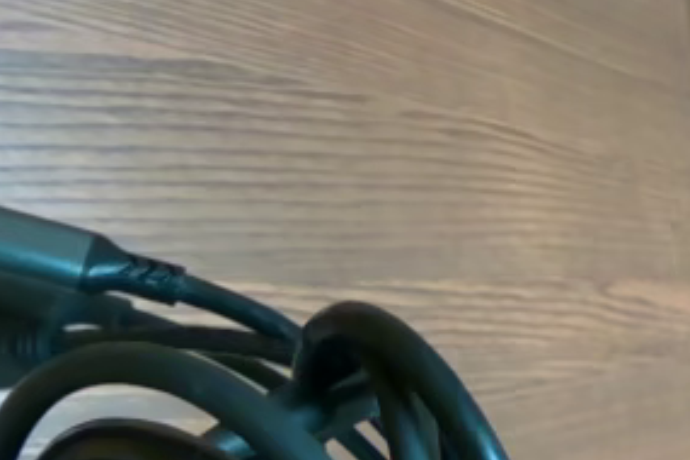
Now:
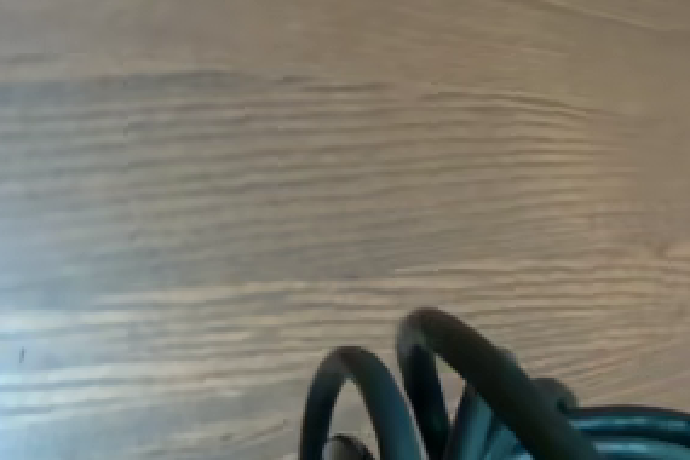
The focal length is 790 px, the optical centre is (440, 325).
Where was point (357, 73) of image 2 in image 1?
[341, 82]
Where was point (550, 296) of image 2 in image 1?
[498, 322]
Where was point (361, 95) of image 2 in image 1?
[343, 104]
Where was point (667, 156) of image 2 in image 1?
[619, 197]
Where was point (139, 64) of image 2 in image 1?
[129, 45]
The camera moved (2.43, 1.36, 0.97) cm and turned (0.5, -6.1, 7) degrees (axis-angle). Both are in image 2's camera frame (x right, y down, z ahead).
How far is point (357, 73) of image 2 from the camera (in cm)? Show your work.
Same point in image 1: (341, 82)
Lens distortion: small
Without the rotation = (341, 82) rotated by (-0.5, 6.1, -7) degrees = (398, 100)
Disparity in x = 398 − 357 = 41 px
Pixels from centre = 398 − 440 = -42 px
Depth = (focal length × move right − pixels from centre × move ahead) ÷ disparity = (790 × 2.43 − (-42) × 0.97) ÷ 41 = (1919.7 − (-40.74)) ÷ 41 = 1960.44 ÷ 41 = 47.8 cm
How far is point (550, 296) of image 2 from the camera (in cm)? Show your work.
Same point in image 1: (498, 322)
Lens distortion: small
Without the rotation = (498, 322) rotated by (-0.5, 6.1, -7) degrees = (583, 317)
Disparity in x = 583 − 550 = 33 px
Pixels from centre = 583 − 440 = 143 px
Depth = (focal length × move right − pixels from centre × move ahead) ÷ disparity = (790 × 2.43 − 143 × 0.97) ÷ 33 = (1919.7 − 138.71) ÷ 33 = 1780.99 ÷ 33 = 54.0 cm
